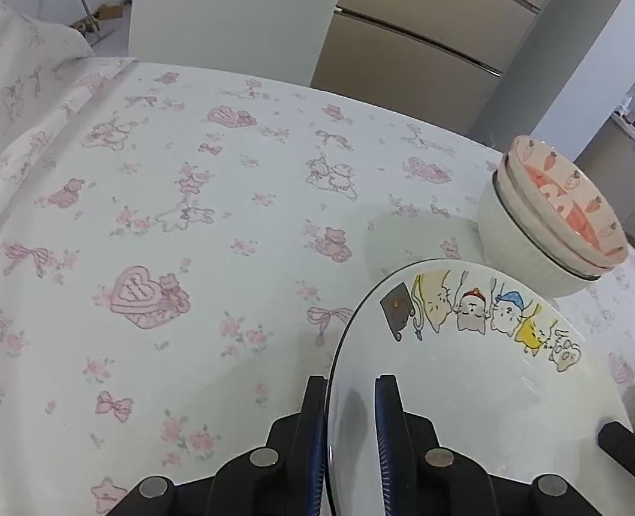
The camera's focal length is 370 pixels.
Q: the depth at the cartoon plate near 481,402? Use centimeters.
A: Approx. 17.2 cm
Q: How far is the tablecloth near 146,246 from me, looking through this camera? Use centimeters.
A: Approx. 20.7 cm
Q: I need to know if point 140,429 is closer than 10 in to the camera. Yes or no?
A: Yes
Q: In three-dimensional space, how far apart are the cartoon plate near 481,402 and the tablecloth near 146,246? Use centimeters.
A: Approx. 21.2 cm
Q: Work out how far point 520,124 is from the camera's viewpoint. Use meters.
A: Approx. 1.177 m
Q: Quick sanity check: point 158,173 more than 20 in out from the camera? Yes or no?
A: No
